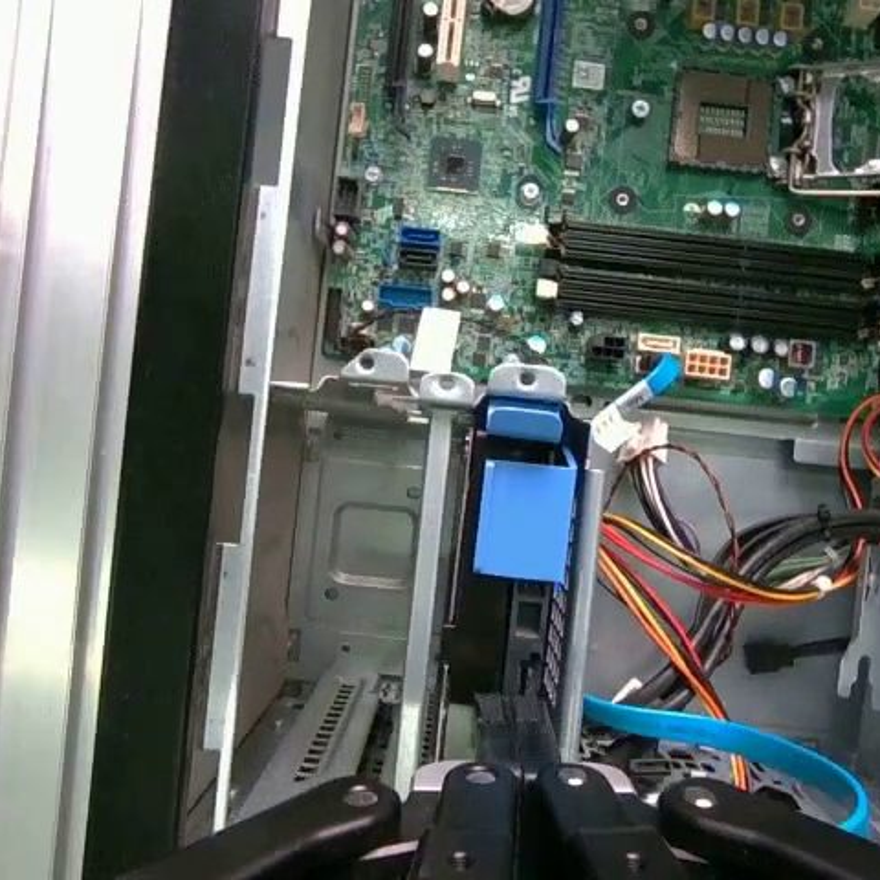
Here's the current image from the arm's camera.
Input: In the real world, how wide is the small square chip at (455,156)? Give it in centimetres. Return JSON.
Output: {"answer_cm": 2.2}
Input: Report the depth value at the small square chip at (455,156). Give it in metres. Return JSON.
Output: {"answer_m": 0.303}
